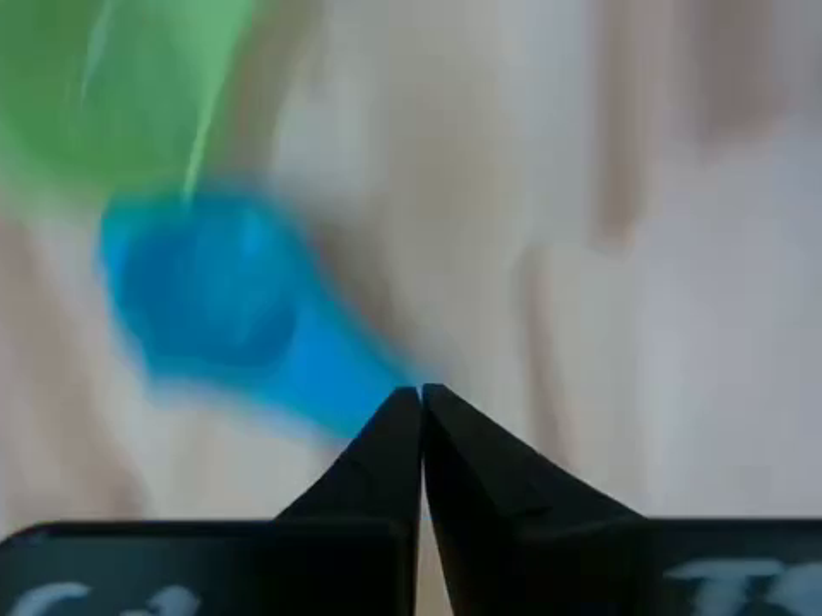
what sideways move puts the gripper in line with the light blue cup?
Left: 5.6 cm
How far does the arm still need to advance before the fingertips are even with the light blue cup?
8.4 cm
